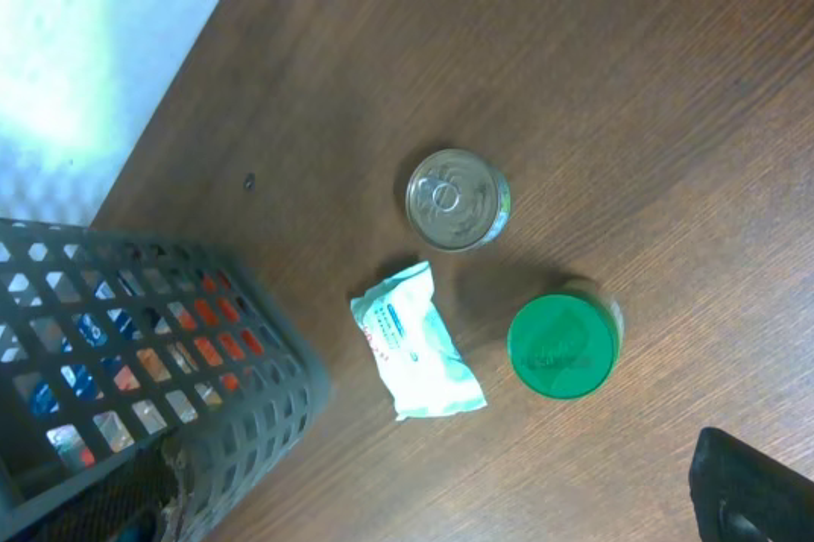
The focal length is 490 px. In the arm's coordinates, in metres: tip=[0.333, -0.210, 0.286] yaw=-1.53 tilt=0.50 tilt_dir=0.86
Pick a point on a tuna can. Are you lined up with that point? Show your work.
Tuna can: pixel (457, 192)
Going straight down, the gripper lands at: (582, 300)
Gap right in the picture ≈ -0.098 m
Gap up in the picture ≈ 0.069 m
Picture right, in the arm's axes = (cos(yaw), sin(yaw)) = (cos(-1.53), sin(-1.53)) = (0.041, -0.999)
Picture up, in the arm's axes = (-sin(yaw), cos(yaw)) = (0.999, 0.041)
Move = gap right × picture right + gap up × picture up = -0.098 × (0.041, -0.999) + 0.069 × (0.999, 0.041) = (0.065, 0.101) m
Target = tip + move = (0.333, -0.210) + (0.065, 0.101) = (0.398, -0.109) m
Distance to move = √(0.065² + 0.101²) = 0.120 m
Lined up (within 0.02 m)? 0.120 ≥ 0.02, so no
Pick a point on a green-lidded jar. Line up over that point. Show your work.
Green-lidded jar: pixel (565, 334)
Going straight down, the gripper lands at: (582, 300)
Gap right in the picture ≈ -0.009 m
Gap up in the picture ≈ -0.021 m
Picture right, in the arm's axes = (cos(yaw), sin(yaw)) = (cos(-1.53), sin(-1.53)) = (0.041, -0.999)
Picture up, in the arm's axes = (-sin(yaw), cos(yaw)) = (0.999, 0.041)
Move = gap right × picture right + gap up × picture up = -0.009 × (0.041, -0.999) + (-0.021) × (0.999, 0.041) = (-0.021, 0.008) m
Target = tip + move = (0.333, -0.210) + (-0.021, 0.008) = (0.312, -0.202) m
Distance to move = √((-0.021)² + 0.008²) = 0.022 m
Lined up to begin with (within 0.02 m)? 0.022 ≥ 0.02, so no
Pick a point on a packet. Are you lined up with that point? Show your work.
Packet: pixel (427, 377)
Going straight down, the gripper lands at: (582, 300)
Gap right in the picture ≈ -0.120 m
Gap up in the picture ≈ -0.073 m
Picture right, in the arm's axes = (cos(yaw), sin(yaw)) = (cos(-1.53), sin(-1.53)) = (0.041, -0.999)
Picture up, in the arm's axes = (-sin(yaw), cos(yaw)) = (0.999, 0.041)
Move = gap right × picture right + gap up × picture up = -0.120 × (0.041, -0.999) + (-0.073) × (0.999, 0.041) = (-0.078, 0.117) m
Target = tip + move = (0.333, -0.210) + (-0.078, 0.117) = (0.255, -0.093) m
Distance to move = √((-0.078)² + 0.117²) = 0.141 m
Lined up (within 0.02 m)? 0.141 ≥ 0.02, so no
